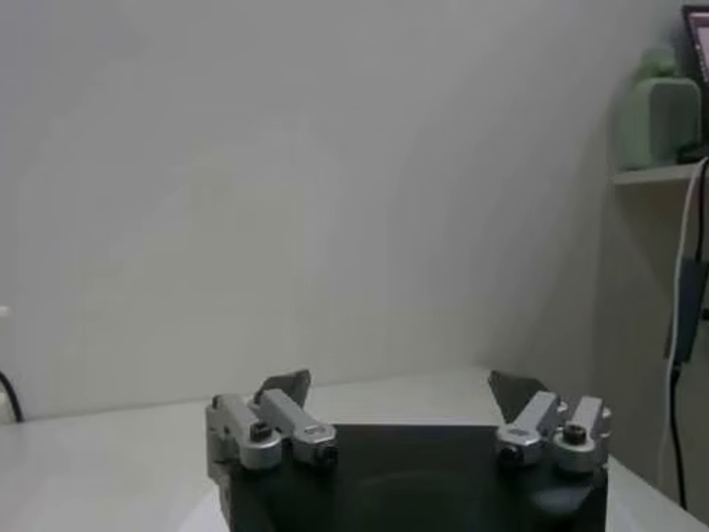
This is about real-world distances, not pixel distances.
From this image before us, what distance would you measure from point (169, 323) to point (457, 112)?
0.495m

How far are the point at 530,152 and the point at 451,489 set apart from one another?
0.667 m

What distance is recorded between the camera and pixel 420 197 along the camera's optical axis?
0.681m

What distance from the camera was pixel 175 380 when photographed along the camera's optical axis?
25.35 inches

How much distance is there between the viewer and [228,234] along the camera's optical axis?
0.638 meters

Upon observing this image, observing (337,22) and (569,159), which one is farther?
(569,159)

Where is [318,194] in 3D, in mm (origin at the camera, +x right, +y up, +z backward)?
(-49, 98, -654)

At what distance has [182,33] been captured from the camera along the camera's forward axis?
60.9cm

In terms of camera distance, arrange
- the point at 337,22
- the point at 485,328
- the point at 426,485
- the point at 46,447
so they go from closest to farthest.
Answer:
the point at 426,485 < the point at 46,447 < the point at 337,22 < the point at 485,328

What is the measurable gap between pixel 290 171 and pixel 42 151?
11.83 inches

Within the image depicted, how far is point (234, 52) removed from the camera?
61.9cm

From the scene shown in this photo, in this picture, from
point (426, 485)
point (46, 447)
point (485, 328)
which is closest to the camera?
point (426, 485)

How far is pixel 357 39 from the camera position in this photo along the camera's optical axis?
64.3 cm

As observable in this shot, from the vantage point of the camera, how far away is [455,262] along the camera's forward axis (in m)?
0.700

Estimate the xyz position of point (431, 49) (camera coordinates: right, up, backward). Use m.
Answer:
(0.109, 0.305, -0.663)

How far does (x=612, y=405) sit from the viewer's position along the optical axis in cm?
77.8

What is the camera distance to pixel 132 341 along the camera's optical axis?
630mm

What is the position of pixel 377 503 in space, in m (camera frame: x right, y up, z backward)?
(0.006, -0.064, -0.126)

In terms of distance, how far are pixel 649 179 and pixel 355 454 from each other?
2.324 ft

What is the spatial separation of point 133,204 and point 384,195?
0.330 meters

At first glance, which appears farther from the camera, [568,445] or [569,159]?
[569,159]

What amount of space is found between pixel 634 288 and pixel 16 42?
94.0 cm

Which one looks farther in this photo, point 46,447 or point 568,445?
point 46,447
